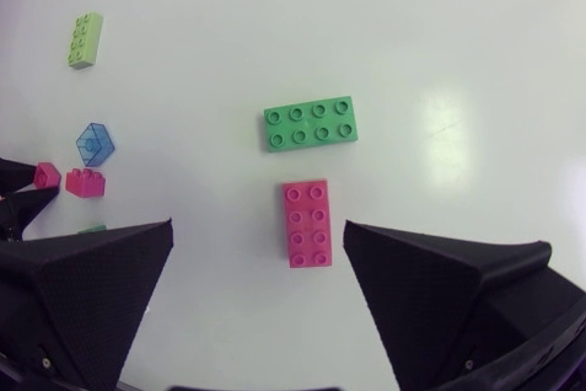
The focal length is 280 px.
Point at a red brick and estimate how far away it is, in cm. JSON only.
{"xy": [307, 223], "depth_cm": 18.9}
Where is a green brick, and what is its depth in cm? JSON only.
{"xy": [308, 124], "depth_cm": 19.1}
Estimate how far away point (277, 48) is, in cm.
21.6
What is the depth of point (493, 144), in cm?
17.2
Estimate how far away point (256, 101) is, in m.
0.220
